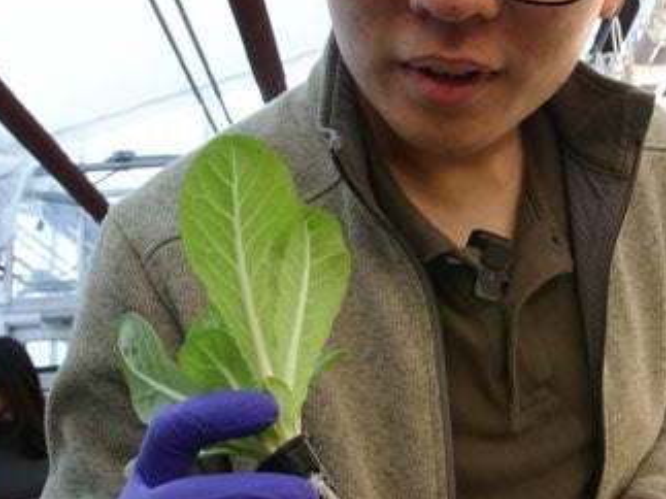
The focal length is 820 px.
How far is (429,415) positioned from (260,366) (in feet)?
0.65

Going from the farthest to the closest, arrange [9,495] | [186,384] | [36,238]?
[36,238]
[9,495]
[186,384]

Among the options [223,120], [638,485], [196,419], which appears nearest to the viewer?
[196,419]

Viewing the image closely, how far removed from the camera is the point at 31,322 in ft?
19.1

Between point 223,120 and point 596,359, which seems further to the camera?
point 223,120

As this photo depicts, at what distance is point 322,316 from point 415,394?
0.15 metres

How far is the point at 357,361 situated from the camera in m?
0.81

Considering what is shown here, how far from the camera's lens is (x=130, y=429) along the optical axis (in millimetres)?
803

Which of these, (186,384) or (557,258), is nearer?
(186,384)

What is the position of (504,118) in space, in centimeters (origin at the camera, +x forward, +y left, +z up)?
(81, -17, 13)

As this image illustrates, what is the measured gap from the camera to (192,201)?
0.69 m

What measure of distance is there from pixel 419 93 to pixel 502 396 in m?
0.32

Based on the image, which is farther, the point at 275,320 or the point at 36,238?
the point at 36,238

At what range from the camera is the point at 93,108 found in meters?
5.03

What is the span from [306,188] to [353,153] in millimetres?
73

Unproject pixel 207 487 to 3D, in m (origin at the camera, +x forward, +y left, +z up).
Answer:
(0.56, 0.08, -0.16)

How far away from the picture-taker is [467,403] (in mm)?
828

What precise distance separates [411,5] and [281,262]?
26cm

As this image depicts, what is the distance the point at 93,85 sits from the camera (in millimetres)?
4830

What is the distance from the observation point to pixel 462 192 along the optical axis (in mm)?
946

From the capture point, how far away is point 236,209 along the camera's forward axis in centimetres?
68

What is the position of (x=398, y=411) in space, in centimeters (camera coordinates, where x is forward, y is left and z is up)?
(78, -6, -16)

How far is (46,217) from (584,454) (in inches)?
235
